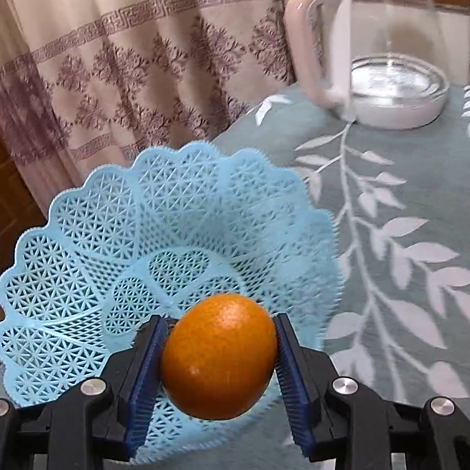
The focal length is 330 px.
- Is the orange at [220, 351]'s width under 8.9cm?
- yes
